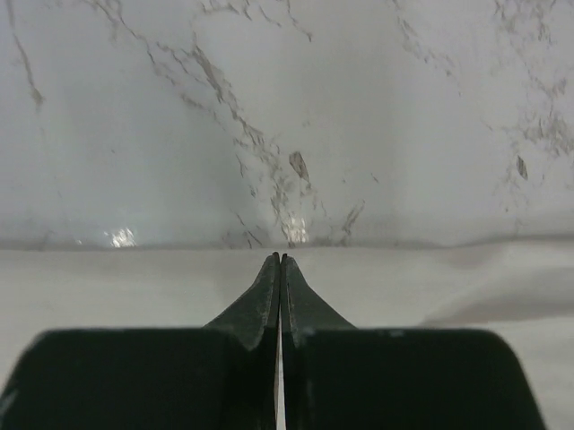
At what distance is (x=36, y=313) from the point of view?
0.511 feet

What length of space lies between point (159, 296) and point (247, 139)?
8.6cm

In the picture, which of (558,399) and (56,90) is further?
(558,399)

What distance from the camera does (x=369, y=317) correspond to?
0.606 feet

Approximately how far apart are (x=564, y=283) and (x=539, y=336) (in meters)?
0.034

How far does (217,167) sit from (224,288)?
5.8 cm

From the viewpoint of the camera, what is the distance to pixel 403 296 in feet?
0.616

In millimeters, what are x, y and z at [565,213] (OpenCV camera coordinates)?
(165, -1, 204)

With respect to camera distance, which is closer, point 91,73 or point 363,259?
point 91,73

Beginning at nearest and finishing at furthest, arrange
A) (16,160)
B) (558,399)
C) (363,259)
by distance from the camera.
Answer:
(16,160), (363,259), (558,399)

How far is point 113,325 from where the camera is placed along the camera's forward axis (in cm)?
16.3

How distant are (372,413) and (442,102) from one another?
18.9 cm

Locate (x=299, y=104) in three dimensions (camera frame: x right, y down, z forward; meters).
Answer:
(0.007, -0.055, 0.171)

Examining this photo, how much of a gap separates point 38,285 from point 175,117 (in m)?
0.097

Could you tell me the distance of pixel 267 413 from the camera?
0.214 feet

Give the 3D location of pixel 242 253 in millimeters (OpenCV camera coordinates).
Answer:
(-21, 18, 172)

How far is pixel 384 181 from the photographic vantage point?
0.183 m

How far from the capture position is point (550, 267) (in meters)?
0.202

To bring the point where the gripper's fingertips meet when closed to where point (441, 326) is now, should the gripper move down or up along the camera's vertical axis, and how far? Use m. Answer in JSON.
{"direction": "down", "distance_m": 0.040}

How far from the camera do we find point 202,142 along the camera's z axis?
0.537ft

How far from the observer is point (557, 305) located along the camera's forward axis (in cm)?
20.2

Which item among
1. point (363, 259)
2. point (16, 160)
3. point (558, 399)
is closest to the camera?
point (16, 160)

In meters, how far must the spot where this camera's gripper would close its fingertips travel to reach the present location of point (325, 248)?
0.040

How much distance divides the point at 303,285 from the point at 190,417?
0.082 m

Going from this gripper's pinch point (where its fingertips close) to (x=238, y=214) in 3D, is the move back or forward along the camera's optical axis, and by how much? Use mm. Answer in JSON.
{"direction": "forward", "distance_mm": 21}

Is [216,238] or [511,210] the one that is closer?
[216,238]

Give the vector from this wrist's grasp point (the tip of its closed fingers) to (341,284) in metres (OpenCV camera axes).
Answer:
(0.031, 0.015, 0.033)
